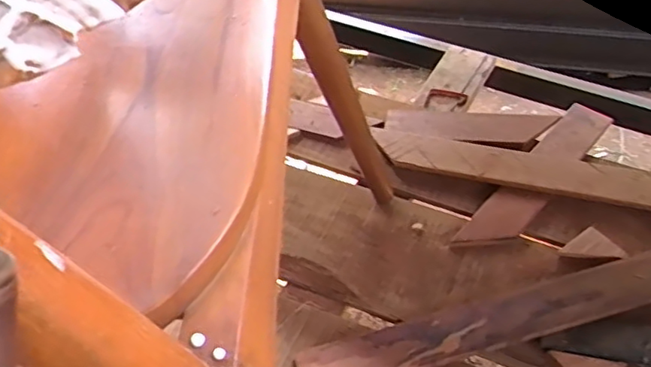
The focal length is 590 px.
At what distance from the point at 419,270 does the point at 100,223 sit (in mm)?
555

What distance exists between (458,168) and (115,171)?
614 mm

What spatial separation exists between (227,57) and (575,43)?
1.728m

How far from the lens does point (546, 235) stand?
2.759 ft

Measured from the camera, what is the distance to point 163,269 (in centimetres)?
30.9

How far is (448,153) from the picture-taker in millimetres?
910

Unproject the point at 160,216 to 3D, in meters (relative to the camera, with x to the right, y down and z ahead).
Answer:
(-0.094, 0.019, 0.337)

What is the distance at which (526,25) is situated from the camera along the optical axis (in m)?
1.959

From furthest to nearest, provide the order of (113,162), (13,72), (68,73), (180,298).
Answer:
(68,73)
(113,162)
(180,298)
(13,72)

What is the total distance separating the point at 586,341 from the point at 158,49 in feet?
1.958

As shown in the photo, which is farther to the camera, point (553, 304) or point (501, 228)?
point (501, 228)

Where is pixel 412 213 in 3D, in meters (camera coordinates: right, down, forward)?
(0.128, 0.044, 0.875)

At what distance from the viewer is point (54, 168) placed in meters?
0.369

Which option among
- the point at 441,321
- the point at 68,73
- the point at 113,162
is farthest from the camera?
the point at 441,321

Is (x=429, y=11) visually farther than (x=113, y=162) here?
Yes

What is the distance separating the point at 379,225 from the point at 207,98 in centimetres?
49.3

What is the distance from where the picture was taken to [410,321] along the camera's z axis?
0.748 m

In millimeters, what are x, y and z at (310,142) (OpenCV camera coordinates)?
(-25, -67, 970)

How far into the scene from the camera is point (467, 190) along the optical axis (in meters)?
0.889

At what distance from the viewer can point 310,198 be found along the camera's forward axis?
897 mm

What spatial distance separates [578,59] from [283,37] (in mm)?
1720

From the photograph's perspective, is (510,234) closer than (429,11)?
Yes

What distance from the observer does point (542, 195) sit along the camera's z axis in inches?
33.59
